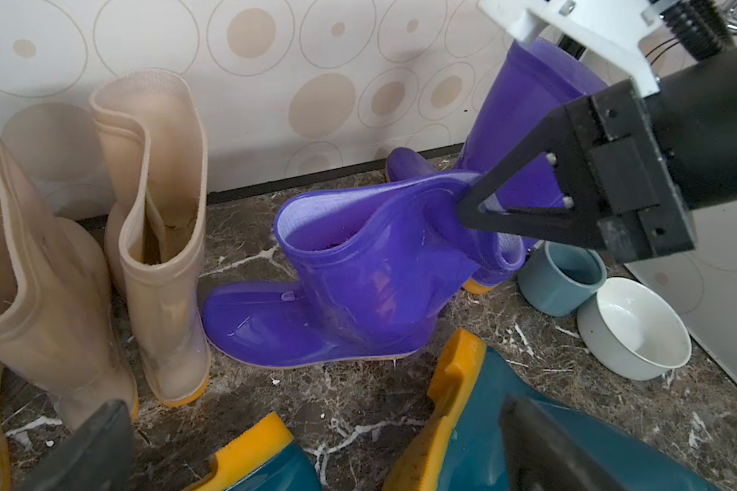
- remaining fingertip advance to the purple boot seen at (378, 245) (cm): 14.5
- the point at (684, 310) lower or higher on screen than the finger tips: higher
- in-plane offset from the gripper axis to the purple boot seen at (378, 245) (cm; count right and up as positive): 3.9, -5.4
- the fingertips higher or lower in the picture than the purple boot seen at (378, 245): lower
